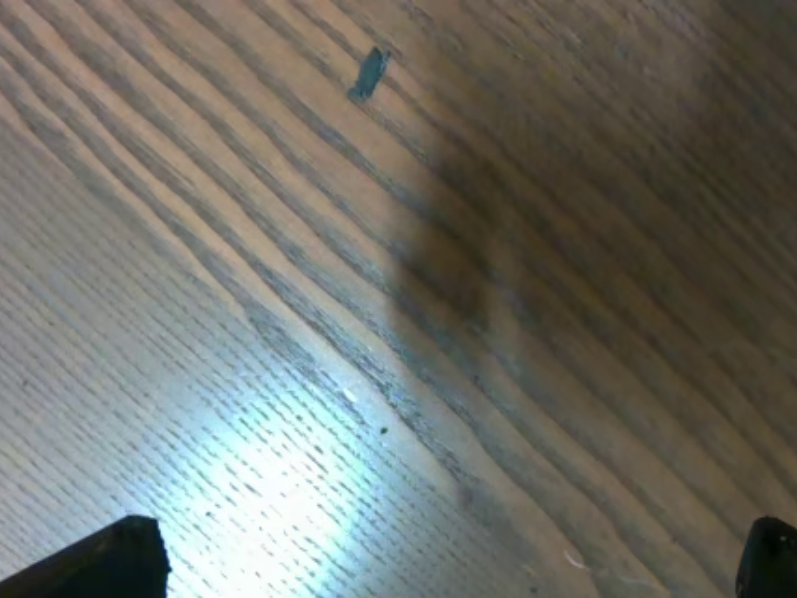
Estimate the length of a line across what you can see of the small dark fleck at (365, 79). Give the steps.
Physical size ≈ 1.5 cm
Edge pixels: (354, 101), (382, 50)
Size in pixels = √((382 - 354)² + (101 - 50)²) = 58 px
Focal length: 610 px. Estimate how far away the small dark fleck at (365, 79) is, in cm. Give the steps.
Distance from the camera = focal length · physical size / size in pixels = 610 · 1.5 / 58 = 15.8 cm
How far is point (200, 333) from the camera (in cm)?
17.6
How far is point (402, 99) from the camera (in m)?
0.164
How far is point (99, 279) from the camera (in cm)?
17.5
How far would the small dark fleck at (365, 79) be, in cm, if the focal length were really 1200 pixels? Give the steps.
Distance from the camera = focal length · physical size / size in pixels = 1200 · 1.5 / 58 = 31.0 cm
